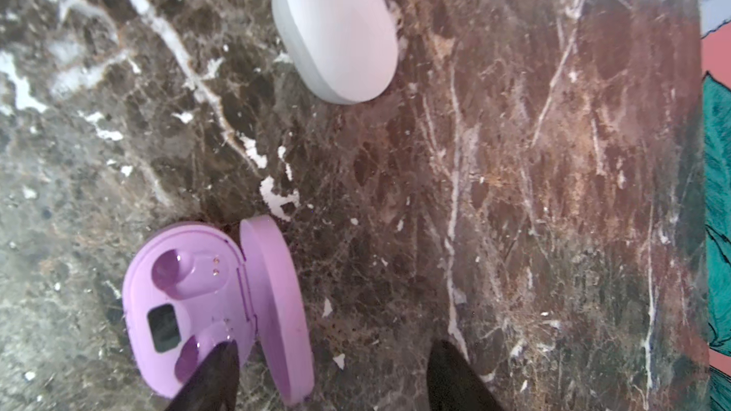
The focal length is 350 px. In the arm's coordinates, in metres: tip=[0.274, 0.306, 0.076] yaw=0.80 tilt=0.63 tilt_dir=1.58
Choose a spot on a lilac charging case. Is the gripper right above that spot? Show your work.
Lilac charging case: at (206, 293)
Spot straight below the gripper: (310, 340)
Gap right in the picture ~ -0.025 m
Gap up in the picture ~ 0.005 m
Picture right, in the arm's axes = (cos(yaw), sin(yaw)) = (cos(0.80), sin(0.80)) = (0.697, 0.717)
Picture up, in the arm's axes = (-sin(yaw), cos(yaw)) = (-0.717, 0.697)
Move = gap right * picture right + gap up * picture up = -0.025 * (0.697, 0.717) + 0.005 * (-0.717, 0.697) = (-0.021, -0.014) m
Target = tip + move = (0.274, 0.306) + (-0.021, -0.014) = (0.253, 0.292) m
Length of the move = sqrt((-0.021)**2 + (-0.014)**2) = 0.025 m
Lined up (within 0.02 m)? 0.025 >= 0.02, so no
